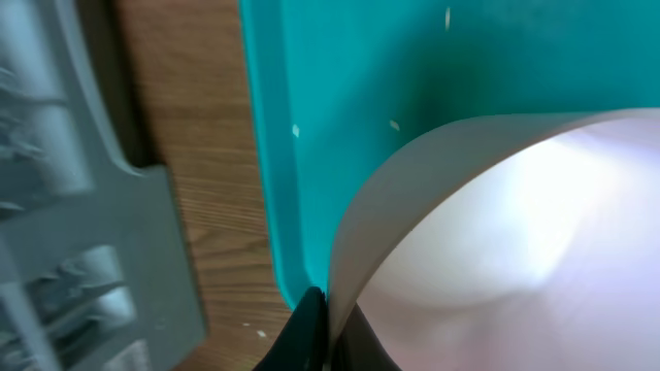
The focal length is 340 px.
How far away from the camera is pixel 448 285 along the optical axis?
134 mm

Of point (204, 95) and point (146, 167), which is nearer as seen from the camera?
point (204, 95)

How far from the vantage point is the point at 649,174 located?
0.105 m

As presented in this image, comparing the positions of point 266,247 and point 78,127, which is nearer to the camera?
point 78,127

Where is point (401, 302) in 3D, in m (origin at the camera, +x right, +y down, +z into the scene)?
(0.029, 0.046, 0.130)

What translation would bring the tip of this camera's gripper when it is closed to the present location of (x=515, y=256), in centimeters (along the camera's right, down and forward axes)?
(7.5, -0.6, 3.8)

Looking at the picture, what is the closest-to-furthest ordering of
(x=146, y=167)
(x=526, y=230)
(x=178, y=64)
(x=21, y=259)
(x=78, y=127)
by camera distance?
(x=526, y=230), (x=21, y=259), (x=78, y=127), (x=178, y=64), (x=146, y=167)

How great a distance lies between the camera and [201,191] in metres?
0.243

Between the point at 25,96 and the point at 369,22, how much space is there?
18.0cm

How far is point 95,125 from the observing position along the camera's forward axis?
0.659 feet

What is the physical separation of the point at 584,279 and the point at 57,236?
25.8cm

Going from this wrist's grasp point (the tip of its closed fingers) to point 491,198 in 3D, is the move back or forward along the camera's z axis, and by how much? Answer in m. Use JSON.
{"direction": "forward", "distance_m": 0.030}

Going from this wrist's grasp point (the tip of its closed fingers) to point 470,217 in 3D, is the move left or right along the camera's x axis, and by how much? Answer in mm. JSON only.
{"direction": "right", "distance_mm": 55}

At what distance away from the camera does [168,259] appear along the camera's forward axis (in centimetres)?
25.2

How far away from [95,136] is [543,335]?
25.3cm

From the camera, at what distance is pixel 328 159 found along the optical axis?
19.5 cm

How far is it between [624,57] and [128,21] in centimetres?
26.9

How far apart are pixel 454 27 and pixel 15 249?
9.51 inches

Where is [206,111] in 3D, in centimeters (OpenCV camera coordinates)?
(-7.9, -4.8, 21.8)

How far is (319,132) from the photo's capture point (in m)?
0.191

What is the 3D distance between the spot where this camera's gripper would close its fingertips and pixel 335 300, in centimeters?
1.9

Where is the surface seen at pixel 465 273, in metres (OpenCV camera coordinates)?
(0.056, 0.036, 0.134)

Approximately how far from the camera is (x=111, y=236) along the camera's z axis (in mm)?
214

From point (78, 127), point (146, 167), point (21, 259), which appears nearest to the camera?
point (21, 259)

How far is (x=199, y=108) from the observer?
0.219 m

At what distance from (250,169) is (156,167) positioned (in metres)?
0.076

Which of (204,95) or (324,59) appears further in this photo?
(204,95)
